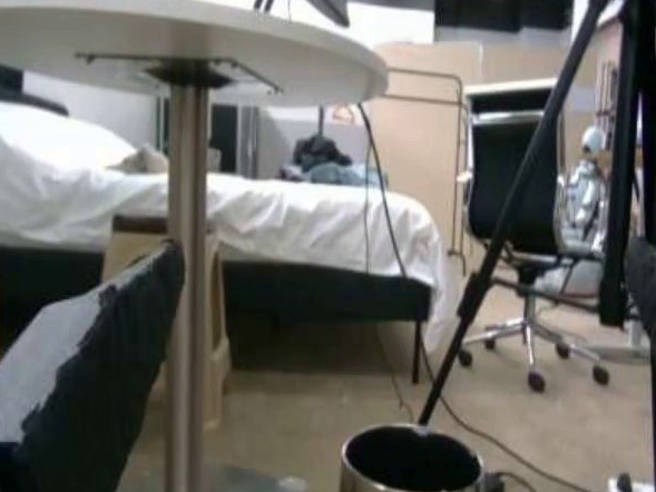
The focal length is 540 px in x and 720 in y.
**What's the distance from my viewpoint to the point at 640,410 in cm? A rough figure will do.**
About 188cm

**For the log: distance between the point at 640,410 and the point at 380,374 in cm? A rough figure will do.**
About 97cm

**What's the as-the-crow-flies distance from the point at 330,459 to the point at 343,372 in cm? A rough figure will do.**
About 66cm

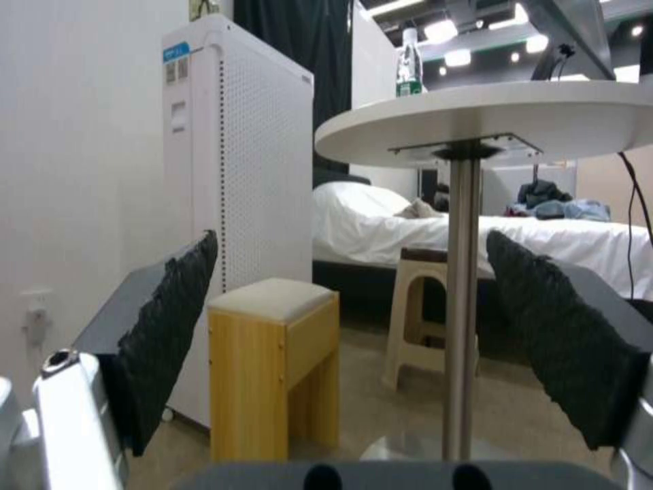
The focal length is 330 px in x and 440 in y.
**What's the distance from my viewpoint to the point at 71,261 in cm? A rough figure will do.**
About 123cm

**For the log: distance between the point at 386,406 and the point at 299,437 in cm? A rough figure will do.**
About 40cm

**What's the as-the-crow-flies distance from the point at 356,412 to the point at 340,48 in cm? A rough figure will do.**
About 248cm

